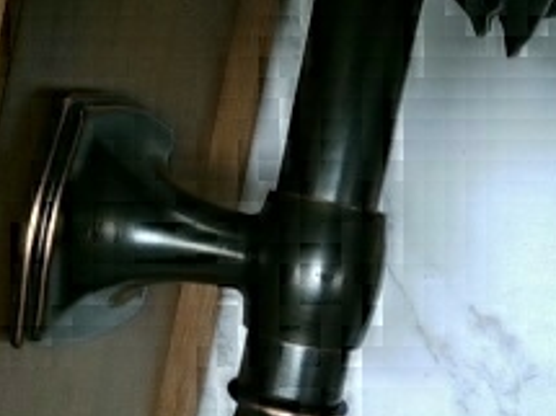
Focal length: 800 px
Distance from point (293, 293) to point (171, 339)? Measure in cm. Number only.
10
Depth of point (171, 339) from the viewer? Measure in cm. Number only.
23
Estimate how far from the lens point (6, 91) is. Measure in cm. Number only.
12
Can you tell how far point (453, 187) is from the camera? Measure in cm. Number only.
22
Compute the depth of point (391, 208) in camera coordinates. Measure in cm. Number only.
23
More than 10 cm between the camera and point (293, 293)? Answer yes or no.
Yes.
